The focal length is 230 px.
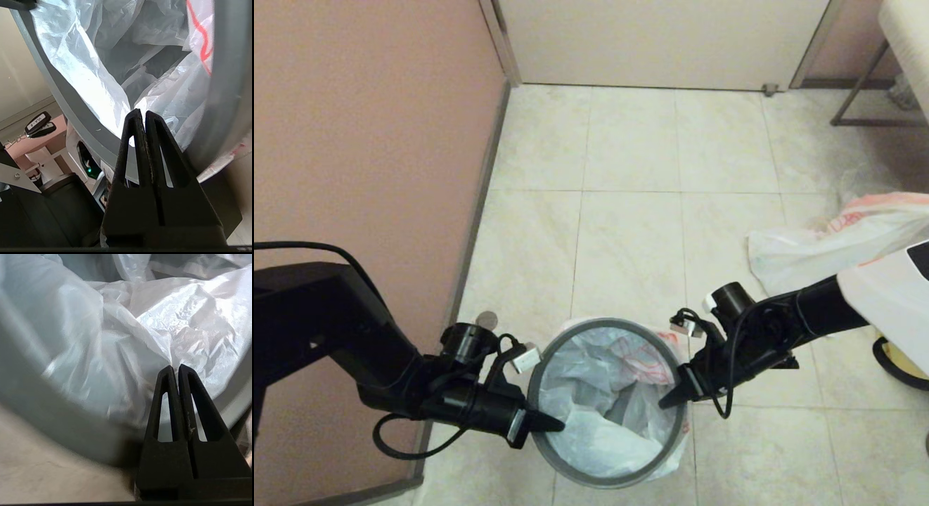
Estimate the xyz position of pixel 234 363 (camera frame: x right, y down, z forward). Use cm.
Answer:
(8.6, -1.3, 17.2)

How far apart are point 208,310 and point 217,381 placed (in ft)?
0.175

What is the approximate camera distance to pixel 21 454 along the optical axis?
37.4cm

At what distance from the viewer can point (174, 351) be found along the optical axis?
5.78 inches

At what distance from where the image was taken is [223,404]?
165 mm

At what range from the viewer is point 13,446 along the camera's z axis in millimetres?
361

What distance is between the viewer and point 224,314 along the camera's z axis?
6.48 inches

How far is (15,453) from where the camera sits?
36.5 centimetres

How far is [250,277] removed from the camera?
6.79 inches

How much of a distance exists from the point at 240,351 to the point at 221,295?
0.156 ft

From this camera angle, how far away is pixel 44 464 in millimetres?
405

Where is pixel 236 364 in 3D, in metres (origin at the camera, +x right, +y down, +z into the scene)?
(0.089, -0.013, 0.174)

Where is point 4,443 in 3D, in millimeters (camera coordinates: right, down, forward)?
(-173, 91, 350)

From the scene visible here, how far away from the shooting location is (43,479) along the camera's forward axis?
16.24 inches
